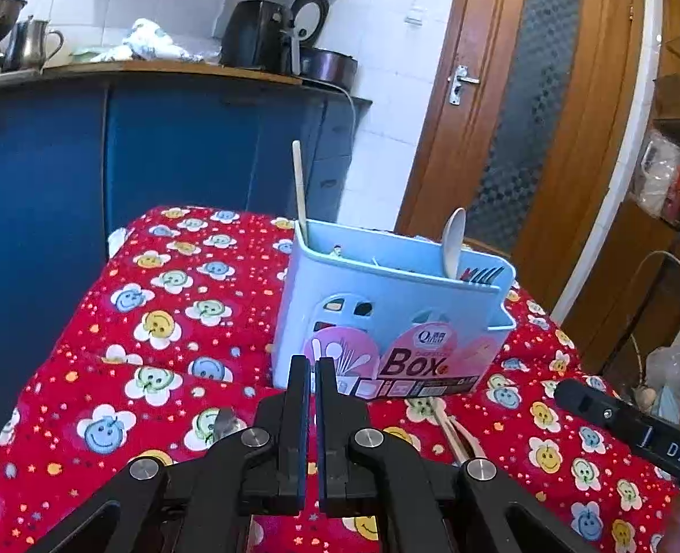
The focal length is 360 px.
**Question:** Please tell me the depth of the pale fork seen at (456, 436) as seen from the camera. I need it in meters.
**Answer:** Approximately 0.243 meters

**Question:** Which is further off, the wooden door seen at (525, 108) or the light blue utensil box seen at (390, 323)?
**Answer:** The wooden door

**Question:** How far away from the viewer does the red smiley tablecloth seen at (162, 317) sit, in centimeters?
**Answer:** Approximately 27.7 centimeters

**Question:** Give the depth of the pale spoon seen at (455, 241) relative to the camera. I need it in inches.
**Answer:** Approximately 10.9 inches

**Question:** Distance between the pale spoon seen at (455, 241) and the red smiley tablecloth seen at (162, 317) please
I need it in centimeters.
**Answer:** Approximately 25.2 centimeters

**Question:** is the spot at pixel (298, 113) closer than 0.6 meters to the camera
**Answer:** No

